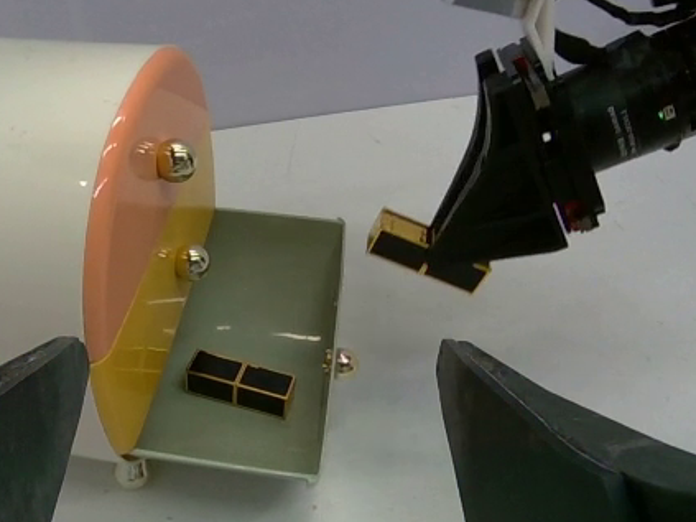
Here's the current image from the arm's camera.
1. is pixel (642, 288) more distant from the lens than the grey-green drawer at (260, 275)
yes
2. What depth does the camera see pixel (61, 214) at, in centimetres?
26.1 centimetres
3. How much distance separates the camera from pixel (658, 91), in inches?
12.6 inches
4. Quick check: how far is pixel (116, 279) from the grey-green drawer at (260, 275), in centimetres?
21.2 centimetres
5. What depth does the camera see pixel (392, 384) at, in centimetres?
50.0 centimetres
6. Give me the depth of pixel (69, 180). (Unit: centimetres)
26.5 centimetres
